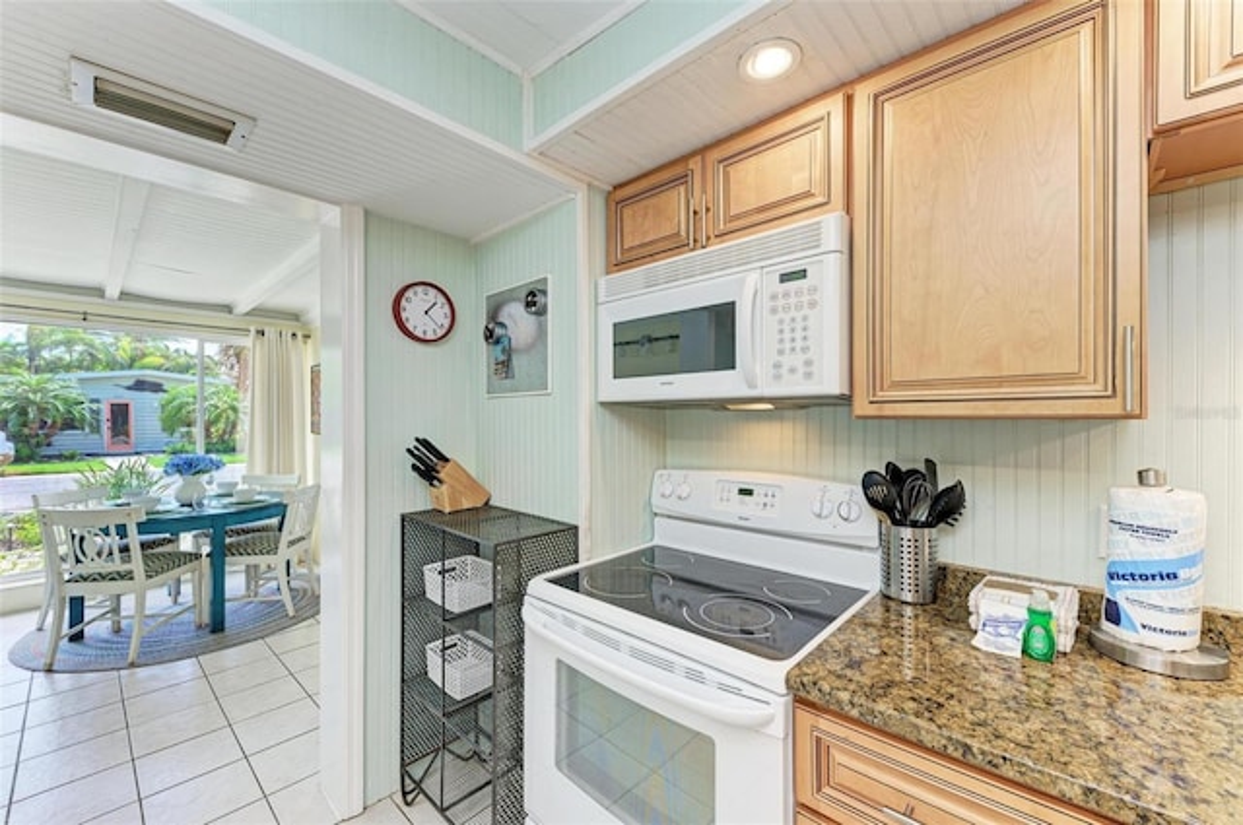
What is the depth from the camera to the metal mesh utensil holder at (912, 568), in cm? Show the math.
Edge pixels: (908, 526), (909, 605)
Physical size across the line of sight ≈ 19.2 cm
Size in the image = √((909 − 908)² + (605 − 526)²) = 79 px
Focal length ≈ 520 px
Depth = focal length × physical size / size in the image = 520 × 19.2 / 79 = 126.4 cm
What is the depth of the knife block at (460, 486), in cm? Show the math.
Edge pixels: (429, 494), (490, 494)
Physical size across the line of sight ≈ 23.6 cm
Size in the image = 490 − 429 = 61 px
Depth = focal length × physical size / size in the image = 520 × 23.6 / 61 = 201.2 cm
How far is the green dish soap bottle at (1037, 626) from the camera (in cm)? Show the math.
Edge pixels: (1039, 589), (1039, 661)
Physical size across the line of sight ≈ 13.9 cm
Size in the image = 661 − 589 = 72 px
Depth = focal length × physical size / size in the image = 520 × 13.9 / 72 = 100.4 cm
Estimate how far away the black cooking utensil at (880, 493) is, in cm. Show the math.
Edge pixels: (869, 470), (895, 524)
Physical size across the line of sight ≈ 15.0 cm
Size in the image = √((895 − 869)² + (524 − 470)²) = 60 px
Depth = focal length × physical size / size in the image = 520 × 15.0 / 60 = 130.0 cm
